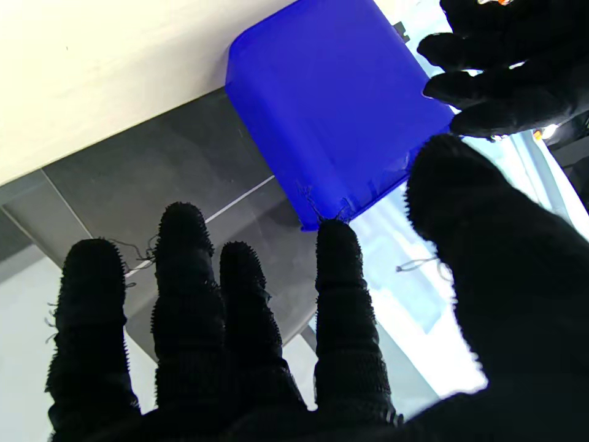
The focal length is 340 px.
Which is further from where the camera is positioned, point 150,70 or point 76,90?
point 150,70

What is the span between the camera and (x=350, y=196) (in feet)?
1.298

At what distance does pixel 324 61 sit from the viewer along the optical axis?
0.401 m

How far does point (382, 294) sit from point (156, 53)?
19.68 inches

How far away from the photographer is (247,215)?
531 mm

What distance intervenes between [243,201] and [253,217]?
0.100 ft

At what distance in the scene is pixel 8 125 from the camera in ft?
0.869

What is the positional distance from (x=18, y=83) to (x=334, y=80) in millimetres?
304

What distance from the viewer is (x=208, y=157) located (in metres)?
0.533

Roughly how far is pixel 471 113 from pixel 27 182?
0.502 m

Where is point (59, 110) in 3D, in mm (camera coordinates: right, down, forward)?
(-208, -97, 291)

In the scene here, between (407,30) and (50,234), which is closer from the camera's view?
(50,234)

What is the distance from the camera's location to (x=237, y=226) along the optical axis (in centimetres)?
51.8

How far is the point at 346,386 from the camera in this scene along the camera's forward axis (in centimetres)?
11.1

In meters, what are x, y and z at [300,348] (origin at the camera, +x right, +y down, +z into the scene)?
(0.009, 0.193, 0.505)

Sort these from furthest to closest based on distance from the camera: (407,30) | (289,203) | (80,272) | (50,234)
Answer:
1. (407,30)
2. (289,203)
3. (50,234)
4. (80,272)

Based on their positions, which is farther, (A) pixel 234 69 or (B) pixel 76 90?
(A) pixel 234 69

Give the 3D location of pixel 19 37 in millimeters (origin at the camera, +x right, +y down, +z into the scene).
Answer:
(-170, -114, 202)

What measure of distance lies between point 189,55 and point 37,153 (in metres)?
0.183

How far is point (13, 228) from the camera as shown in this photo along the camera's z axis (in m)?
0.407

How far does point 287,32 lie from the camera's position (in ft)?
1.296

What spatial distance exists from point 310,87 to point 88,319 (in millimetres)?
356

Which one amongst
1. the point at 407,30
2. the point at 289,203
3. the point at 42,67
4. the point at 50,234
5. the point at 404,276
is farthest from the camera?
the point at 407,30
